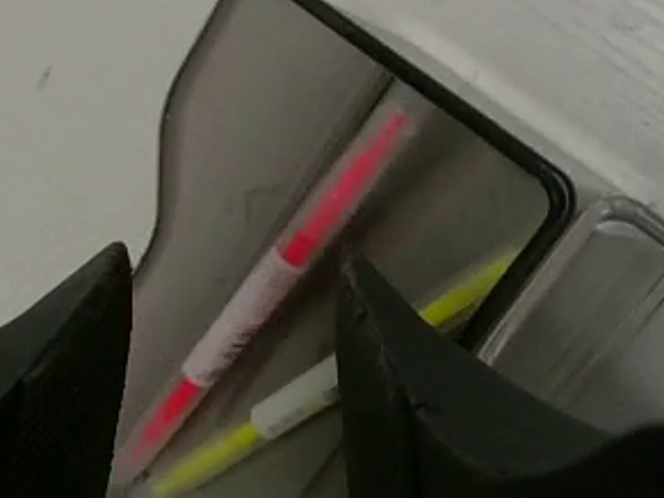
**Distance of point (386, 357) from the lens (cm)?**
It's roughly 9.9 cm from the lens.

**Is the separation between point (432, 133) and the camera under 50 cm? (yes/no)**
Yes

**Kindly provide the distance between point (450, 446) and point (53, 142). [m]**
They're about 0.238 m apart.

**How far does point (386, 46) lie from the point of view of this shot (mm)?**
Estimated at 221 mm.

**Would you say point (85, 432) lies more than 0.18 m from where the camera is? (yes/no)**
No

